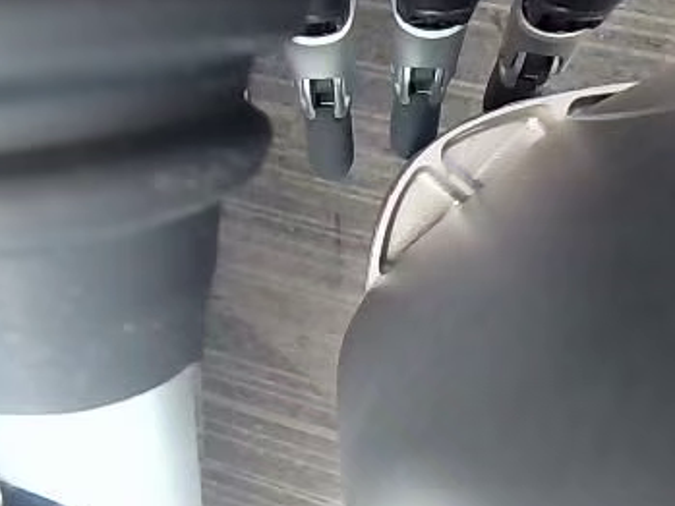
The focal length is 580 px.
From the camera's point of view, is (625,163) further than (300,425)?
No

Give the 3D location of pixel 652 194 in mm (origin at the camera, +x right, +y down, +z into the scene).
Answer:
(62, -11, 120)

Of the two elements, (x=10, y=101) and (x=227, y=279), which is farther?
(x=227, y=279)

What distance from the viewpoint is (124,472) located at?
9.5 cm

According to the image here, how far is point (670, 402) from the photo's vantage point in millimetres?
89

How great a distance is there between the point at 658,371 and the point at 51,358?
3.65 inches

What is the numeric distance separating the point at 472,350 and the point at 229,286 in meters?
0.63

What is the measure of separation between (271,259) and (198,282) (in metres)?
0.63

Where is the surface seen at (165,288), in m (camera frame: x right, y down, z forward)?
(-0.024, 0.005, 0.083)

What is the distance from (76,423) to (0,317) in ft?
0.07

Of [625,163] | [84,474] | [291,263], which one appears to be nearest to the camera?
[84,474]

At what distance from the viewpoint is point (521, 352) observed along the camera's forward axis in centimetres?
11.5

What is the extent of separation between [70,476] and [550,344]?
0.293 ft

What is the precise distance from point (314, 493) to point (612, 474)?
696 mm

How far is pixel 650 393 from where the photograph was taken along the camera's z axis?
0.301 ft

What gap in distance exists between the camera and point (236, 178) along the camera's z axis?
7.2 cm

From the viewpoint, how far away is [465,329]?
131mm

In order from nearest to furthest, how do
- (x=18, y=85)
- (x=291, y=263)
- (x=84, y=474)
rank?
(x=18, y=85), (x=84, y=474), (x=291, y=263)

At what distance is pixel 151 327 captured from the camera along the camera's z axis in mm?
85

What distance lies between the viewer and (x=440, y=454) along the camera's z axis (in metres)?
0.11

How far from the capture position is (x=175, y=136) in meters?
0.07

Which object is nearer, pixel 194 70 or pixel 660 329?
pixel 194 70

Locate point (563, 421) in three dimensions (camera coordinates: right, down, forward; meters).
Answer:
(0.039, 0.029, 0.099)
